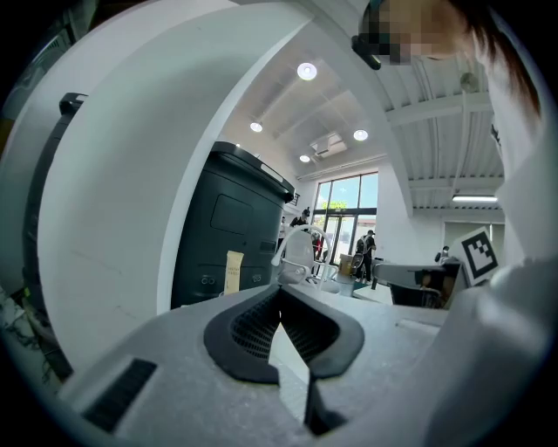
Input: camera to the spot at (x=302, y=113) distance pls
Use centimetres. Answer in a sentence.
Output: From where the picture was taken, the spot at (x=302, y=113) is about 399.9 centimetres away.
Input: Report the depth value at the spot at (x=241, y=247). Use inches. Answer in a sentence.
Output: The range from the camera to the spot at (x=241, y=247) is 20.1 inches.
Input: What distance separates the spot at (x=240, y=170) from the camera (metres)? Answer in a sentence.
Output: The z-distance from the camera to the spot at (x=240, y=170) is 0.477 metres.
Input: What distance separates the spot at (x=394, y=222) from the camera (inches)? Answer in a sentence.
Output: The spot at (x=394, y=222) is at a depth of 140.8 inches.
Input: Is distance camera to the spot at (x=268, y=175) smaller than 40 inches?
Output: yes
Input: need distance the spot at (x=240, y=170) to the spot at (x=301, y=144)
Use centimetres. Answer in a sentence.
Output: The estimated distance from the spot at (x=301, y=144) to the spot at (x=240, y=170) is 611.0 centimetres.
